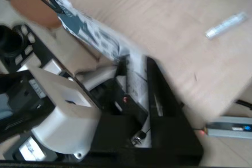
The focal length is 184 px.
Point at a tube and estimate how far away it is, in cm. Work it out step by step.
Pixel: (225, 25)
Opposite edges: (206, 36), (245, 14)
Span in pixels = √((245 - 206)² + (36 - 14)²) = 45 px
Physical span ≈ 8.2 cm
Depth = focal length · physical span / span in pixels = 184 · 8.2 / 45 = 33.5 cm
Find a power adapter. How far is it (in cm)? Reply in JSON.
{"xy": [231, 131], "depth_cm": 94.4}
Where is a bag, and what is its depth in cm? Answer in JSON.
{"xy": [85, 28], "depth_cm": 26.1}
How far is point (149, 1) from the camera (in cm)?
39.4
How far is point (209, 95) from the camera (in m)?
0.322
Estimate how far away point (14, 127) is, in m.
0.260
